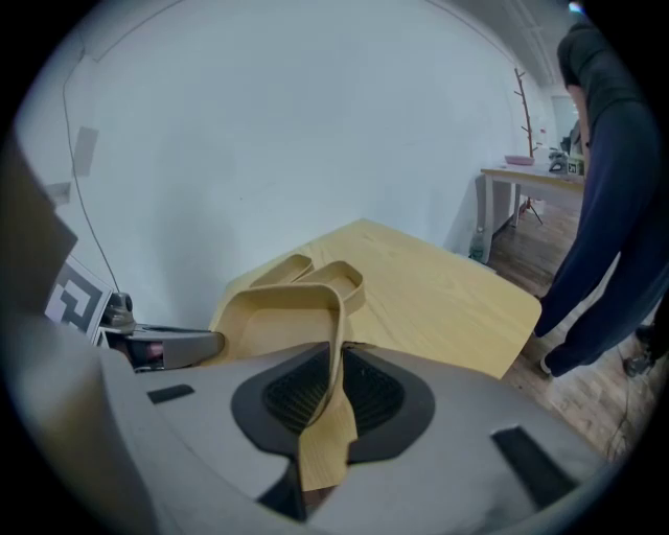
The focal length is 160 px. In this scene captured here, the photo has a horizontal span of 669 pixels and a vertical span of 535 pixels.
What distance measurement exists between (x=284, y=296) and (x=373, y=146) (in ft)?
2.067

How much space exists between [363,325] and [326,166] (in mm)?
515

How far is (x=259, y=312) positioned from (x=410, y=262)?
288mm

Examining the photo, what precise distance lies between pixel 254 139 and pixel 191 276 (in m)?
0.540

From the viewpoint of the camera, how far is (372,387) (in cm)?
6.8

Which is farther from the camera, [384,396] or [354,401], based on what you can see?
[354,401]

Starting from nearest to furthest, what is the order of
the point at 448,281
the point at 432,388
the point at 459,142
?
1. the point at 432,388
2. the point at 448,281
3. the point at 459,142

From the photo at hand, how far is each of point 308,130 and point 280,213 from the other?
30.3cm

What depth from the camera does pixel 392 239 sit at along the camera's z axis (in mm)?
408

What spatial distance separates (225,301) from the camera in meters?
0.430

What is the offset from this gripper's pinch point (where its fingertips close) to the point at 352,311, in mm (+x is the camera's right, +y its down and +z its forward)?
(35, 23, 148)

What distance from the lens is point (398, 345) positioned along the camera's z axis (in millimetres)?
187

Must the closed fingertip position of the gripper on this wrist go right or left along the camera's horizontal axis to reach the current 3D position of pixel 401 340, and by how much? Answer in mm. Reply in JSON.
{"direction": "right", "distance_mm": 96}

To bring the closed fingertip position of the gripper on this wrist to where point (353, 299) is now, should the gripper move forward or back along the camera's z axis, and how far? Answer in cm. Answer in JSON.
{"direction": "forward", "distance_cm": 13.6}

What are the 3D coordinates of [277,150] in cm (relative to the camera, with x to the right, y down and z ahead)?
(-18.8, -37.3, 42.5)

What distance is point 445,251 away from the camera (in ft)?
0.978

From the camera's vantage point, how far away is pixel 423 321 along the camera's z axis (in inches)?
7.88

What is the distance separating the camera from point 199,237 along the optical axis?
17.55 inches

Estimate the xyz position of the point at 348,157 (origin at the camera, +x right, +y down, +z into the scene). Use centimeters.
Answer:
(4.6, -39.3, 50.0)

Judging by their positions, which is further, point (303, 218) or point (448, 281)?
point (303, 218)

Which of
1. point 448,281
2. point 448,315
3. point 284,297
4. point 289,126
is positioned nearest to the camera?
point 284,297

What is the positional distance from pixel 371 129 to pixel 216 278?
0.819 meters

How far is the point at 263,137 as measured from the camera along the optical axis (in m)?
0.393

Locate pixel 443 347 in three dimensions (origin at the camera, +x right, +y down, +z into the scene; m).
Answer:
(0.134, 0.101, 0.161)

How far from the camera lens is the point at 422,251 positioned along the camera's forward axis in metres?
0.326

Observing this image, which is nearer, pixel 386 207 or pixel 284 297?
pixel 284 297

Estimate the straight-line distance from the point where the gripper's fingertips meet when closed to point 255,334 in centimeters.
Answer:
10.2
